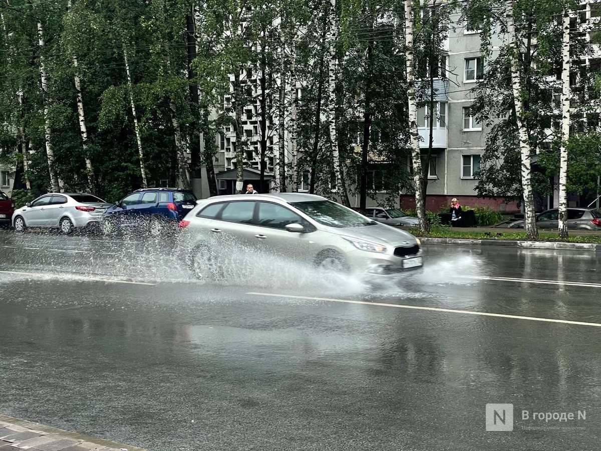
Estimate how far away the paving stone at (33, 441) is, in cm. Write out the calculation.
Endpoints: (11, 444), (56, 439)
Physical span: about 27.5 cm
Span in the image = sqrt((56 - 11)^2 + (444 - 439)^2) = 45 px
Focal length: about 680 px
Distance from the camera = focal length * physical span / span in the image = 680 * 27.5 / 45 = 415.6 cm
